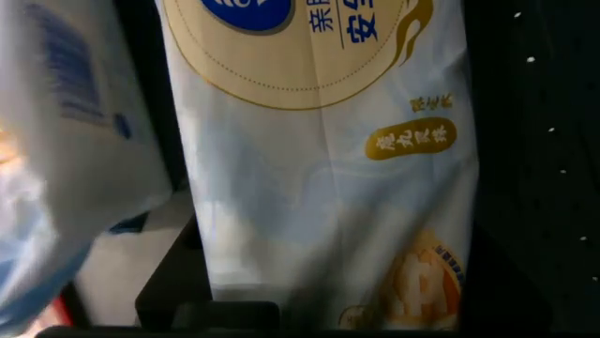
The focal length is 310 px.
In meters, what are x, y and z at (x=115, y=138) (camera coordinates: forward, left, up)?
(0.106, 0.063, 0.011)

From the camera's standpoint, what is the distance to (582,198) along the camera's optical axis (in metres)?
0.19

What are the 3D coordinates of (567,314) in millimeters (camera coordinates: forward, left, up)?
(211, -185, -99)

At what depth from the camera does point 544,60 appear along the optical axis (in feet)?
0.61

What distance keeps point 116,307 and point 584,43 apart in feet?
0.98

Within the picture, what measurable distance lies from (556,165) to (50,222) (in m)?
0.26

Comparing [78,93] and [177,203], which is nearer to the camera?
[78,93]

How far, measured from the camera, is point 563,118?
187 mm

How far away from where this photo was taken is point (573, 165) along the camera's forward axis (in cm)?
19.0

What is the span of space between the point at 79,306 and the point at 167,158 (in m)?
0.10

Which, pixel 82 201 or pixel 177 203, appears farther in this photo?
pixel 177 203

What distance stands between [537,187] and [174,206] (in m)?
0.23

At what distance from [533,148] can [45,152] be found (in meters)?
0.25

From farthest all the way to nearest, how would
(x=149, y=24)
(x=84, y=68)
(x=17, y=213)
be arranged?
(x=149, y=24) > (x=84, y=68) > (x=17, y=213)

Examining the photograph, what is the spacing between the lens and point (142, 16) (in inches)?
6.68

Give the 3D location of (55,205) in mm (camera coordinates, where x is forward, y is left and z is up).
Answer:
(77, 61, -9)

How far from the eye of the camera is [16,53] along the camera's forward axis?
7.8 centimetres

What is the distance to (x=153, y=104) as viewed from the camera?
0.17 metres

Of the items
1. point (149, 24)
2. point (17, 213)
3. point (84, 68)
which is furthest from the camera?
point (149, 24)

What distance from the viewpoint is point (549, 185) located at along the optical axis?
200 mm

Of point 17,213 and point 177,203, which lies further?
point 177,203

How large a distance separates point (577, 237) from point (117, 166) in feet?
0.86

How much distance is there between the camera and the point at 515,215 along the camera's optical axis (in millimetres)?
209
